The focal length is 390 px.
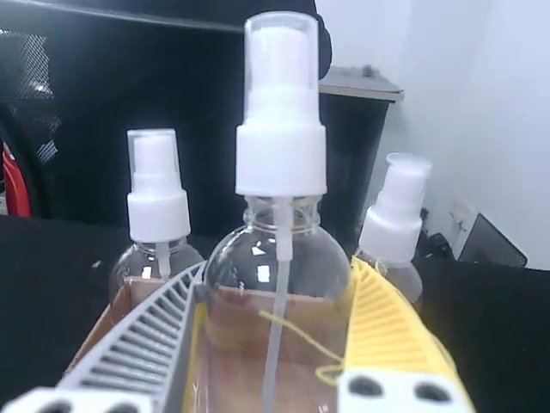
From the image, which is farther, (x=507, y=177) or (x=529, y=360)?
(x=507, y=177)

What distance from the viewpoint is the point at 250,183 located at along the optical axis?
106 mm

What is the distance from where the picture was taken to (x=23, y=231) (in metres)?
0.34

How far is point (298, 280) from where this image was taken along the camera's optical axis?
105 millimetres

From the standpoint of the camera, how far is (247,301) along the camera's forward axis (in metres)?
0.10

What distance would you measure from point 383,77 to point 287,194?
1.65m

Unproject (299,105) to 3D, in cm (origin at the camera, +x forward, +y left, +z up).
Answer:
(10.6, -0.9, 2.6)

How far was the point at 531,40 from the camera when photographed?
1.12 m

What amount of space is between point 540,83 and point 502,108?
17.5cm

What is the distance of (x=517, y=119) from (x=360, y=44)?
69.0cm

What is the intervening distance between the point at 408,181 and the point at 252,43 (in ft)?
0.24

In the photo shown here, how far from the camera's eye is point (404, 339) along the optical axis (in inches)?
3.56

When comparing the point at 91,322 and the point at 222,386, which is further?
the point at 91,322

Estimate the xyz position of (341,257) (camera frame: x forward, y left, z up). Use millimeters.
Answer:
(113, -22, -16)

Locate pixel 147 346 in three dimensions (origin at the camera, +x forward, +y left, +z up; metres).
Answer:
(0.089, 0.027, -0.033)

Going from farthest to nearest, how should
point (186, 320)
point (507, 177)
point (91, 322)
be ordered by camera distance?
point (507, 177) > point (91, 322) > point (186, 320)

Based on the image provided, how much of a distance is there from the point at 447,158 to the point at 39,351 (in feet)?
5.43

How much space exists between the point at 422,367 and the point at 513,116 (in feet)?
4.41

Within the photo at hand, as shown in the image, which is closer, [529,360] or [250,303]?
[250,303]

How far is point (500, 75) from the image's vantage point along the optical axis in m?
1.27

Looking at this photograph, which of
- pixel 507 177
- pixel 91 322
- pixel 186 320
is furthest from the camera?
pixel 507 177

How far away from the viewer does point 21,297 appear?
0.896ft

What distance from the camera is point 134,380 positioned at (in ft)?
0.26
